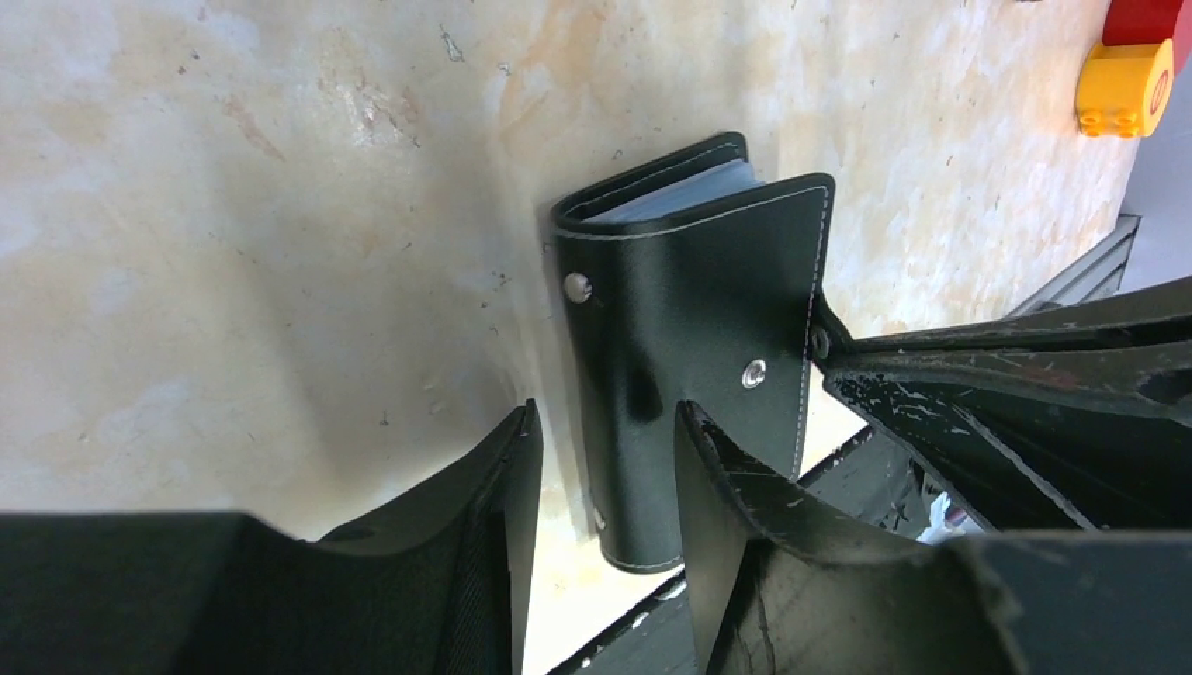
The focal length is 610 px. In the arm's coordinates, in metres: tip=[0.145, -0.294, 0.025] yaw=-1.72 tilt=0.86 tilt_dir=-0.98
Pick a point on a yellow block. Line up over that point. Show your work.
Yellow block: at (1123, 90)
Where the gripper would land: (601, 414)
Offset right in the picture ~ 0.368 m
Offset up in the picture ~ 0.089 m
Picture right, in the arm's axes = (cos(yaw), sin(yaw)) = (cos(-1.72), sin(-1.72)) = (-0.149, -0.989)
Picture up, in the arm's axes = (-sin(yaw), cos(yaw)) = (0.989, -0.149)
Move = offset right * picture right + offset up * picture up = 0.368 * (-0.149, -0.989) + 0.089 * (0.989, -0.149) = (0.033, -0.377) m
New position = tip + move = (0.145, -0.294) + (0.033, -0.377) = (0.178, -0.671) m
Length of the move = sqrt(0.033**2 + (-0.377)**2) = 0.378 m
Lined up before the move (within 0.02 m)? 0.378 >= 0.02, so no
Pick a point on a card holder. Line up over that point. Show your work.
Card holder: at (689, 281)
Where the gripper would land: (601, 414)
Offset right in the picture ~ 0.016 m
Offset up in the picture ~ 0.033 m
Picture right, in the arm's axes = (cos(yaw), sin(yaw)) = (cos(-1.72), sin(-1.72)) = (-0.149, -0.989)
Picture up, in the arm's axes = (-sin(yaw), cos(yaw)) = (0.989, -0.149)
Move = offset right * picture right + offset up * picture up = 0.016 * (-0.149, -0.989) + 0.033 * (0.989, -0.149) = (0.030, -0.021) m
New position = tip + move = (0.145, -0.294) + (0.030, -0.021) = (0.175, -0.315) m
Length of the move = sqrt(0.030**2 + (-0.021)**2) = 0.037 m
Lined up before the move (within 0.02 m)? 0.037 >= 0.02, so no
